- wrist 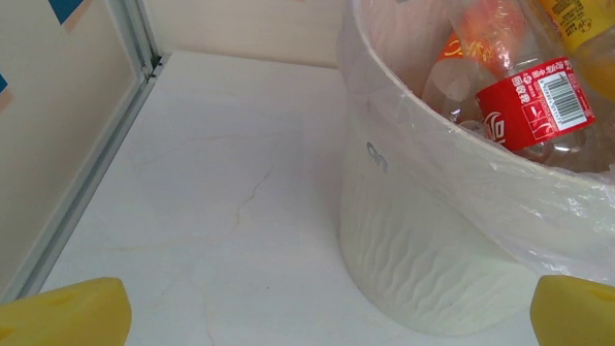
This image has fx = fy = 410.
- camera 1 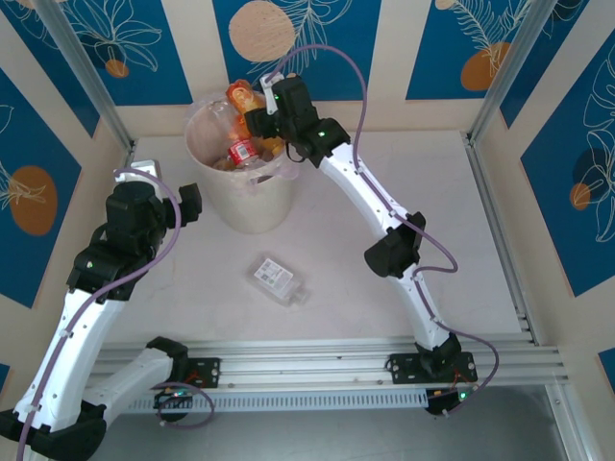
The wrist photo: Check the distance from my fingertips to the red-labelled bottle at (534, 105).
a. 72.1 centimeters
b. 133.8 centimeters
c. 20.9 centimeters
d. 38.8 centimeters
c
